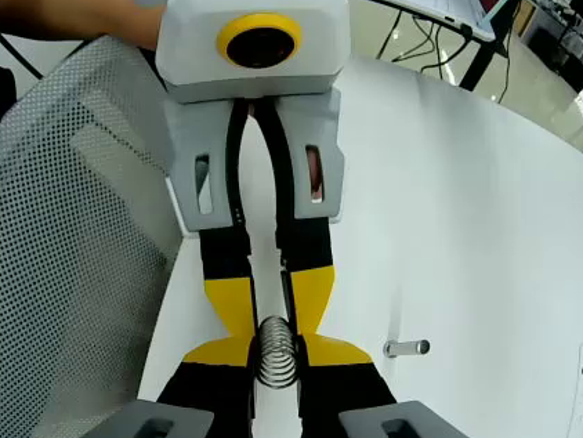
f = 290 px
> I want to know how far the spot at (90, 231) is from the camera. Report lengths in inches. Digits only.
7.8
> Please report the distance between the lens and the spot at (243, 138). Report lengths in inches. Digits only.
12.7
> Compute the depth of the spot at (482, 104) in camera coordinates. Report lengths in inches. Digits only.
16.9
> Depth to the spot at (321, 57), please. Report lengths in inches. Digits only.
3.8
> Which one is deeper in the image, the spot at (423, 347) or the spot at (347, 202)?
spot at (347, 202)
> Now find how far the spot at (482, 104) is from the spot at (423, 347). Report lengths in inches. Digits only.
18.4
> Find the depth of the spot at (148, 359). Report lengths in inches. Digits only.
8.1
